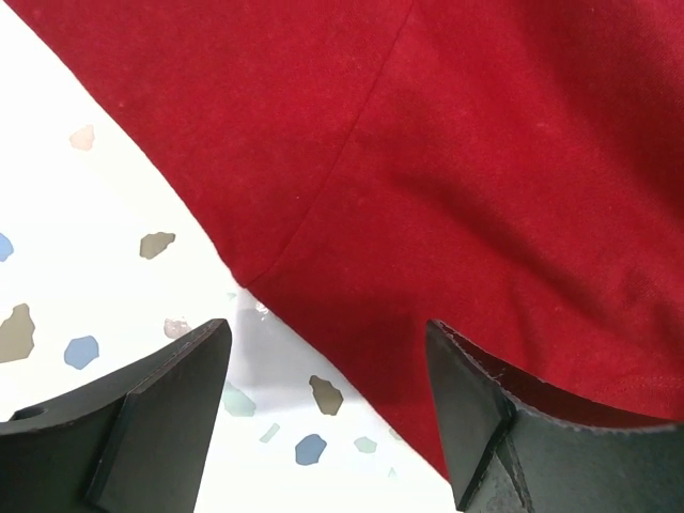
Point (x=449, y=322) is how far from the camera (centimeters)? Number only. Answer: 17
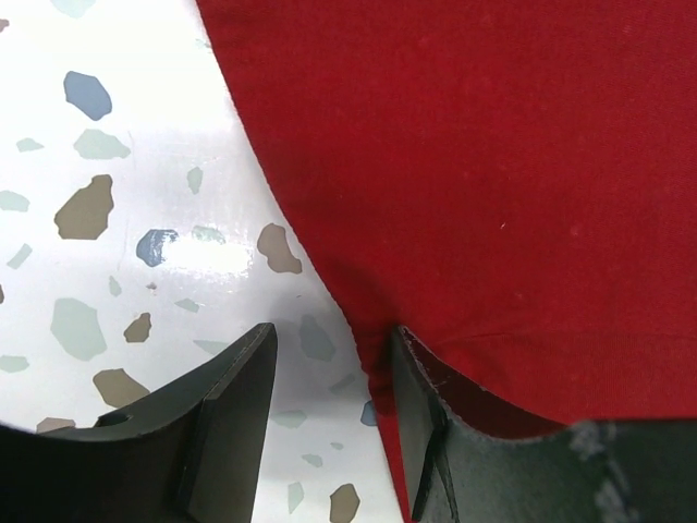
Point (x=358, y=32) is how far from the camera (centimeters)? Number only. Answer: 13
